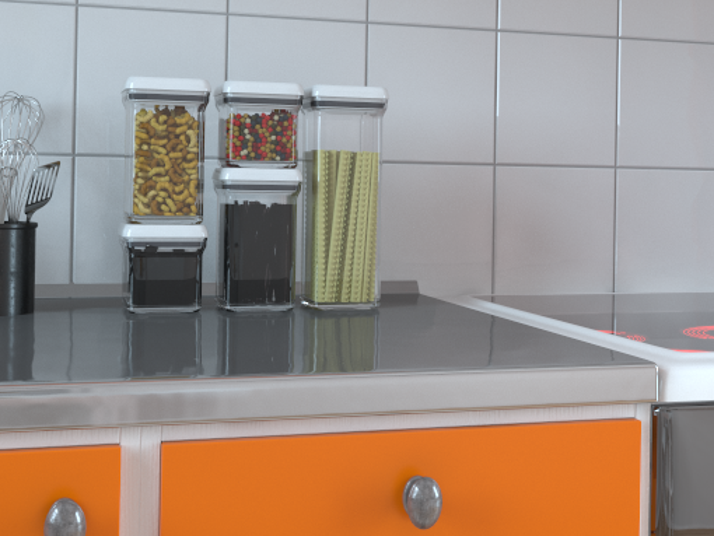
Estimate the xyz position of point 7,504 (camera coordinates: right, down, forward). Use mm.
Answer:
(-247, 167, 916)

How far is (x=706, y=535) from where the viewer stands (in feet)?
3.49

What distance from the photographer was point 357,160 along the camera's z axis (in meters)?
1.44

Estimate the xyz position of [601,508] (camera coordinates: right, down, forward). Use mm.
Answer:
(204, 200, 1039)

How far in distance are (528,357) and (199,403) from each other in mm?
292

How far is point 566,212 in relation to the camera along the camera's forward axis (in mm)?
1741

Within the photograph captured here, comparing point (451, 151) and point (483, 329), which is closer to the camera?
point (483, 329)

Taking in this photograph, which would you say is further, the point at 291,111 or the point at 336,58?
the point at 336,58

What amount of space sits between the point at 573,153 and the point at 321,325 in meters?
0.60

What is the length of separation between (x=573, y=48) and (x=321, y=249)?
54 cm

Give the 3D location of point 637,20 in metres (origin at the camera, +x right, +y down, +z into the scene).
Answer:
(0.40, -0.36, 1.75)

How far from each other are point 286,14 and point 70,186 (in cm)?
35

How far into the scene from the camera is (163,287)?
139 cm

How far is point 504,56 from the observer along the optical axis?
1.70 metres

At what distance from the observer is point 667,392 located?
3.45 feet

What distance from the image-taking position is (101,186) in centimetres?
157

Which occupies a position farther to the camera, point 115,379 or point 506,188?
point 506,188

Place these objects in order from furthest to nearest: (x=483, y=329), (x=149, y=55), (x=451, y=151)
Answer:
1. (x=451, y=151)
2. (x=149, y=55)
3. (x=483, y=329)

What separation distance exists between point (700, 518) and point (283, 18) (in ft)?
2.85

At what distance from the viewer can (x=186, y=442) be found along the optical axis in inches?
37.4

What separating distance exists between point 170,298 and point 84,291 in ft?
0.71

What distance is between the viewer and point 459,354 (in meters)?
1.08

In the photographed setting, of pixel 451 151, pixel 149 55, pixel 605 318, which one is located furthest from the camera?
pixel 451 151
